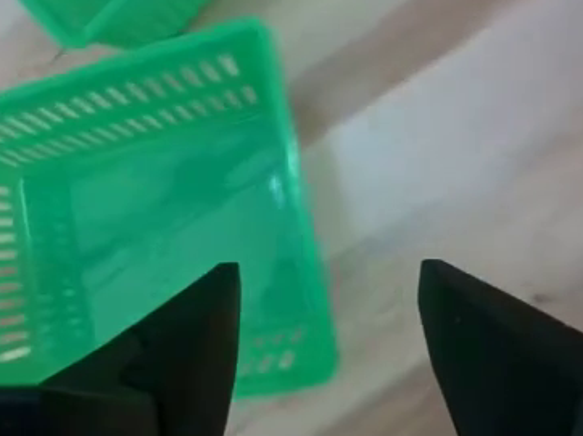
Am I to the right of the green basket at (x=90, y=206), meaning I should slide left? Yes.
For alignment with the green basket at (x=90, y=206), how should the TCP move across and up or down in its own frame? Left: 9.6 cm / down: 3.0 cm.
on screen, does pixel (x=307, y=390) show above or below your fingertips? Below.
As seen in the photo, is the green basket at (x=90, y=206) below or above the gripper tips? Above.
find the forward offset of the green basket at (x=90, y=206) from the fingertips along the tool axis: 12.2 cm.
